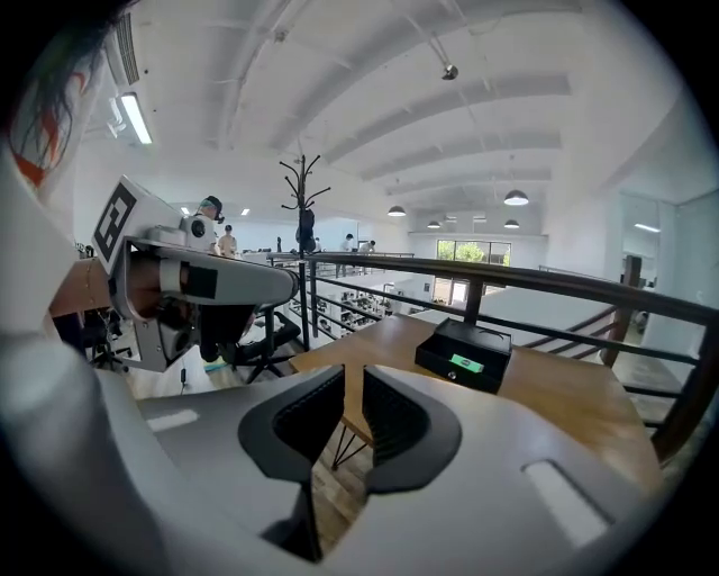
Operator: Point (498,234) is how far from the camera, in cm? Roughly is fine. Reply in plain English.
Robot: Point (498,234) sits 478 centimeters from the camera.
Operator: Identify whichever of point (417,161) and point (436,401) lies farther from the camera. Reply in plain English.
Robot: From the camera's viewpoint, the farther of point (417,161) and point (436,401) is point (417,161).
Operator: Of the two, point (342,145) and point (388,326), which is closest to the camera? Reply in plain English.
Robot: Looking at point (342,145) and point (388,326), the camera sits closer to point (388,326).
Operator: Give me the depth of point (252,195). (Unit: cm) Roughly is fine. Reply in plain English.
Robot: The distance between the camera and point (252,195) comes out to 379 centimeters.
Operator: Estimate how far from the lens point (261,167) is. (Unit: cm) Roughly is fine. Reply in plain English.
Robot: The camera sees point (261,167) at a depth of 340 centimeters.
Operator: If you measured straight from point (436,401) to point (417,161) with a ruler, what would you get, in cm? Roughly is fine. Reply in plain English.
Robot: The distance separating point (436,401) and point (417,161) is roughly 539 centimeters.
